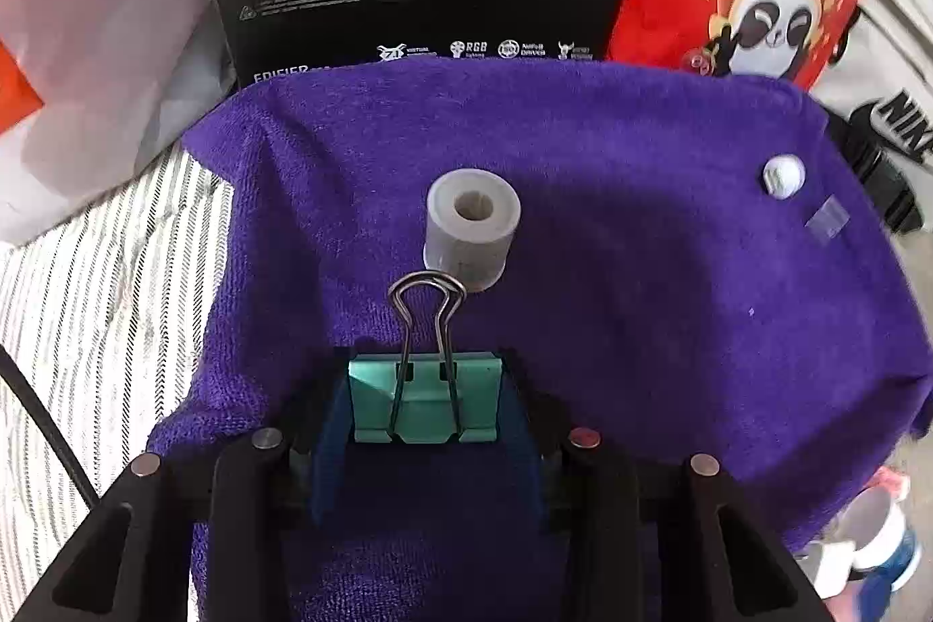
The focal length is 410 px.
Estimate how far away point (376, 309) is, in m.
0.137
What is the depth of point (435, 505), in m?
0.103
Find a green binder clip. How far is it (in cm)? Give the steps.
Pixel: (414, 398)
Edge pixels: (356, 356), (497, 356)
Span in the image = 497 − 356 = 141 px
Real span ≈ 3.9 cm
Depth = focal length × real span / span in the image = 410 × 3.9 / 141 = 11.3 cm
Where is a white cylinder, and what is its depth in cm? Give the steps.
Pixel: (473, 209)
Edge pixels: (452, 274), (485, 171)
Span in the image = √((485 − 452)² + (274 − 171)²) = 108 px
Real span ≈ 3.5 cm
Depth = focal length × real span / span in the image = 410 × 3.5 / 108 = 13.3 cm
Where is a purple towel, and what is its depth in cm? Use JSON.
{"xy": [668, 298], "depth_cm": 14.1}
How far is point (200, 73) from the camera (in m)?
0.176
